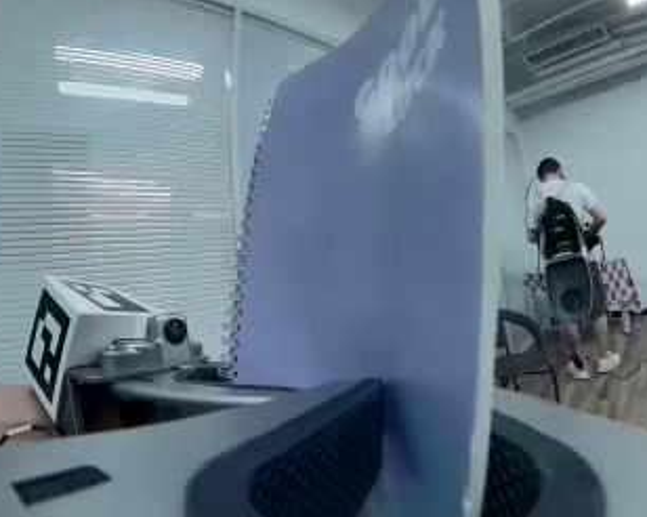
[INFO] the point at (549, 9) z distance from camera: 6.7 feet
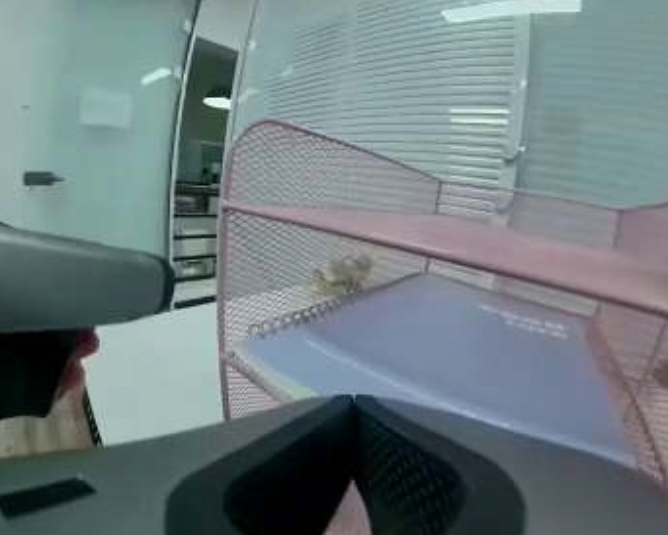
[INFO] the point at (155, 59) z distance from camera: 5.0 feet
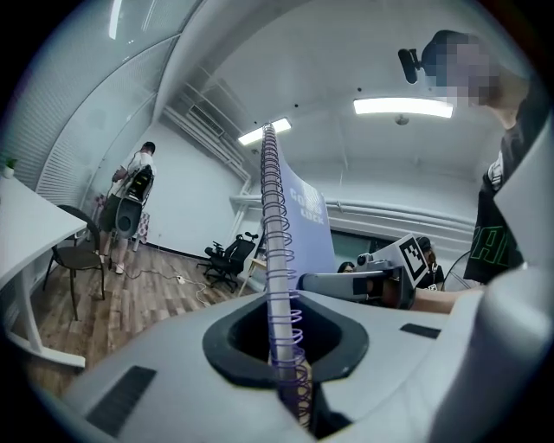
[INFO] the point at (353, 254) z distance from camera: 7.3 feet
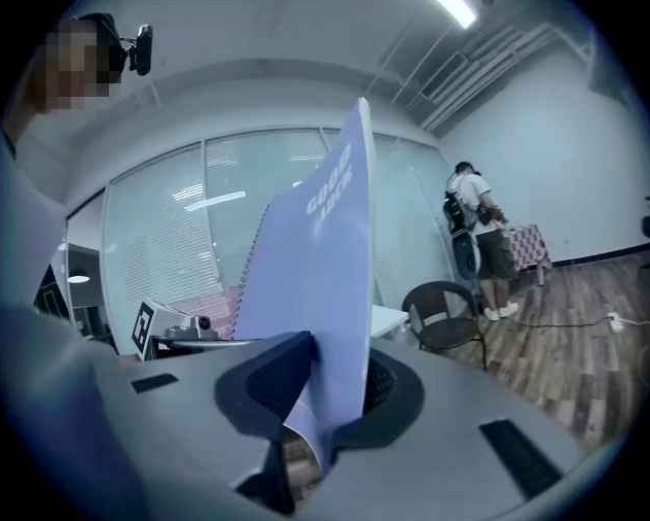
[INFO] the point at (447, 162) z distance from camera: 6.4 feet
